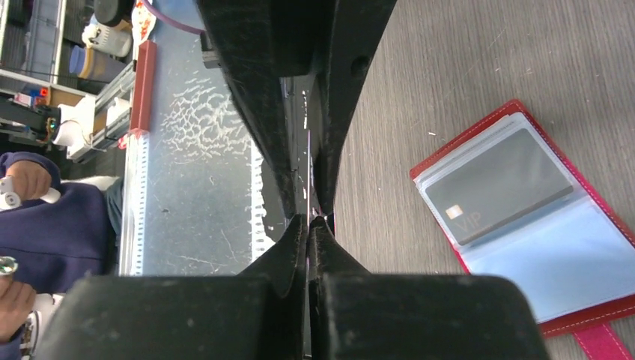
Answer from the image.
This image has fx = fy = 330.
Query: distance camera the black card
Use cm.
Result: 23.4 centimetres
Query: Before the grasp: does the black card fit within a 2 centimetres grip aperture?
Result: no
